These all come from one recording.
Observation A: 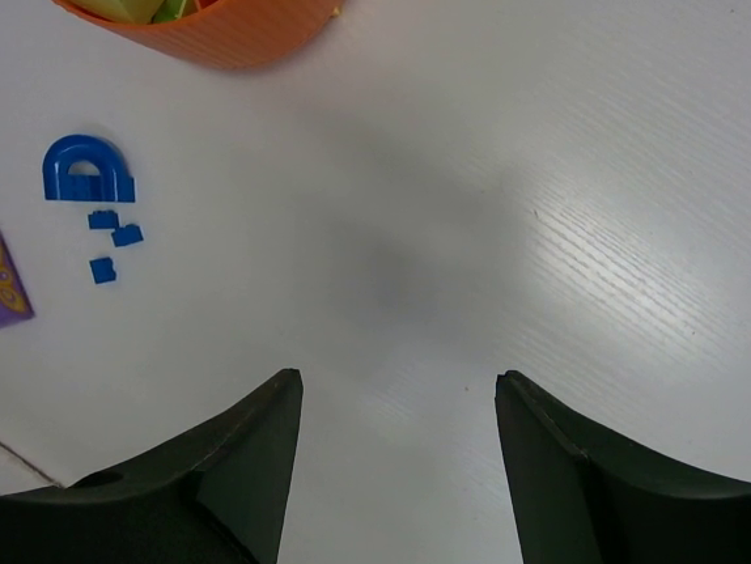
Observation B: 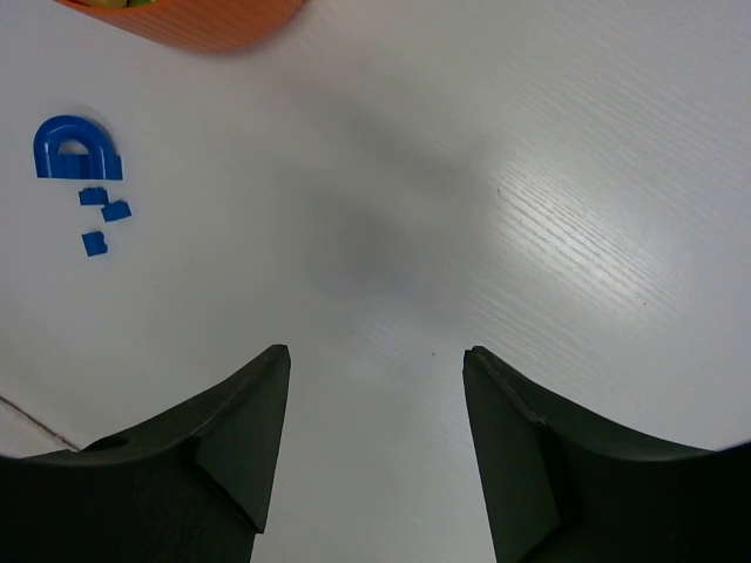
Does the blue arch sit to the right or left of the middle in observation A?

left

